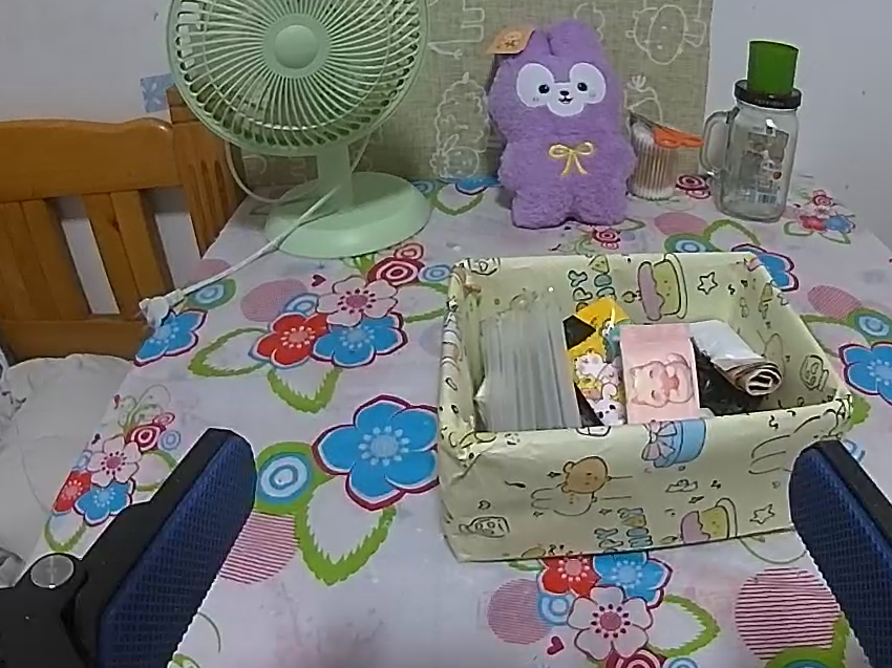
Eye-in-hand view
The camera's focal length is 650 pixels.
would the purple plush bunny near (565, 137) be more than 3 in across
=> Yep.
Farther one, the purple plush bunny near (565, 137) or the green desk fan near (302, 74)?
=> purple plush bunny
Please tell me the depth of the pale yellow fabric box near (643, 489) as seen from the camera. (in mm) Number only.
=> 275
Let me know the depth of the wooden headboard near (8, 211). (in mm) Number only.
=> 688
